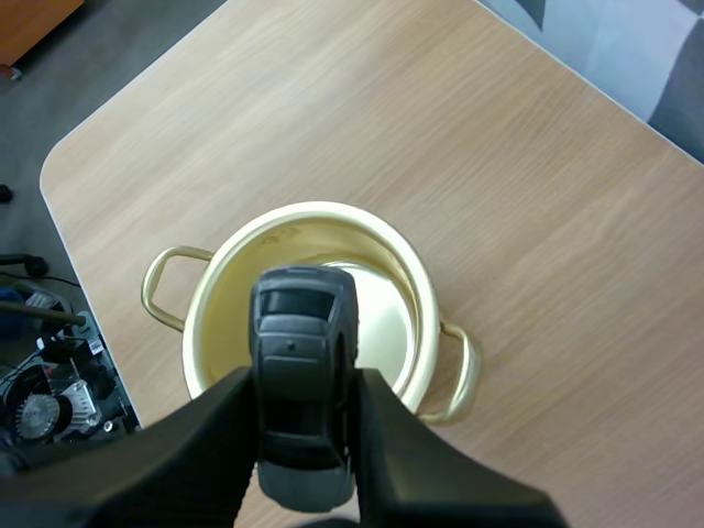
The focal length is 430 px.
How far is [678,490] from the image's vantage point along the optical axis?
24.6 centimetres

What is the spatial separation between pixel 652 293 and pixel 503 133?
157mm

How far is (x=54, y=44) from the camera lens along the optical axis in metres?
1.664

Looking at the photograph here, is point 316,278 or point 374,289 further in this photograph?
point 374,289

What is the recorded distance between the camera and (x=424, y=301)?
243 millimetres

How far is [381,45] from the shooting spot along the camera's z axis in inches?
15.37

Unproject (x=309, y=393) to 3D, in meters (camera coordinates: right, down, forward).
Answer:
(-0.011, 0.030, 0.103)

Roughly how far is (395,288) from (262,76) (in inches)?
10.28

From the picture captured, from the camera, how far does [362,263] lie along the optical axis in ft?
1.067

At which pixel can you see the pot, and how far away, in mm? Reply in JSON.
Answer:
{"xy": [385, 319], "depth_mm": 317}

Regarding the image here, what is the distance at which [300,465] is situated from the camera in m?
0.111

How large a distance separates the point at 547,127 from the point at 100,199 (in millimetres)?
428

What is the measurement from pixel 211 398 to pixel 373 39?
0.389 metres

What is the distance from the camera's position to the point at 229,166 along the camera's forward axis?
0.402 m

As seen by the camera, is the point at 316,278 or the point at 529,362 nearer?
the point at 316,278

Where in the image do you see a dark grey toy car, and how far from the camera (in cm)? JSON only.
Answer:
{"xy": [303, 375], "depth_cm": 10.2}

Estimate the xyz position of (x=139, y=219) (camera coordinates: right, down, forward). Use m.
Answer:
(-0.211, -0.048, 0.415)

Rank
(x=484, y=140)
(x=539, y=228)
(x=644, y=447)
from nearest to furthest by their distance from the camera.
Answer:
1. (x=644, y=447)
2. (x=539, y=228)
3. (x=484, y=140)

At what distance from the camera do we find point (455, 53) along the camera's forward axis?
0.366m
